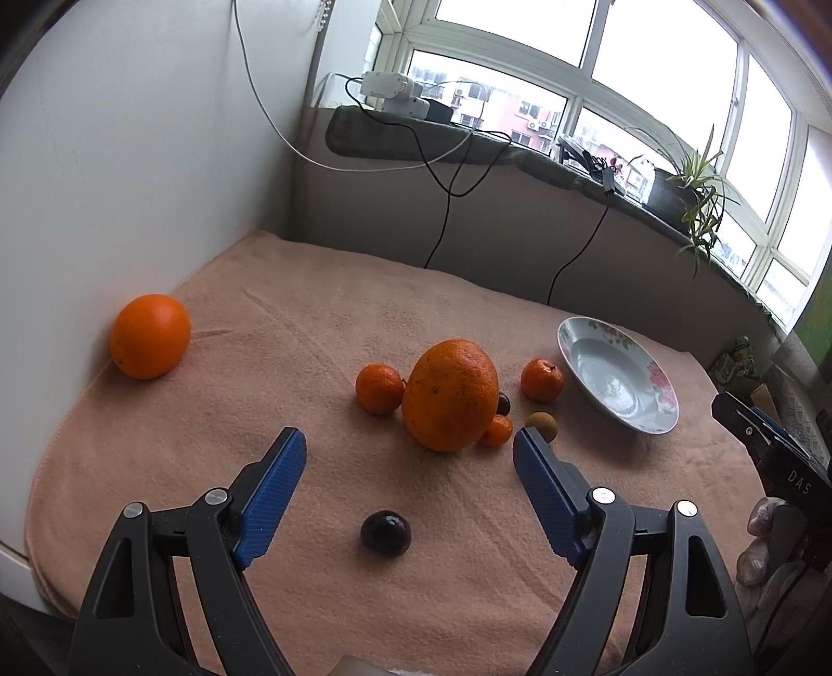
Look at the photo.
Query: Estimate, in the real 3D scene, the distance from the big orange located at (449, 404) to the flowered white plate located at (619, 376). (in inches) Digits only.
Result: 10.9
Query: Before the grasp: does the big orange located at (449, 404) fit within a 1.5 inches grip aperture?
Result: No
Query: Please tell me the depth of the flowered white plate located at (619, 376) as seen from the camera. (in inches) Digits only.
Result: 13.1
